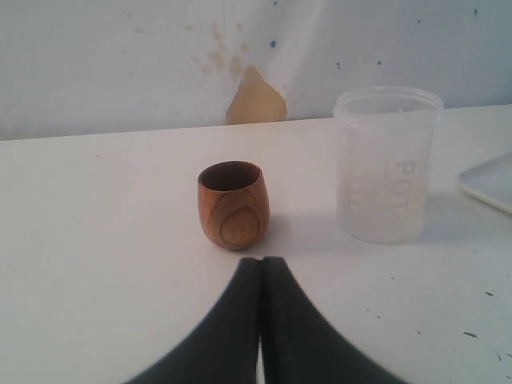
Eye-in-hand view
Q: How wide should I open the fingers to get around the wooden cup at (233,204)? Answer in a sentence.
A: A grasp on the wooden cup at (233,204) requires a jaw opening of about 69 millimetres.
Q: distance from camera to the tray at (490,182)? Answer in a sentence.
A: The estimated depth of the tray at (490,182) from the camera is 473 millimetres.
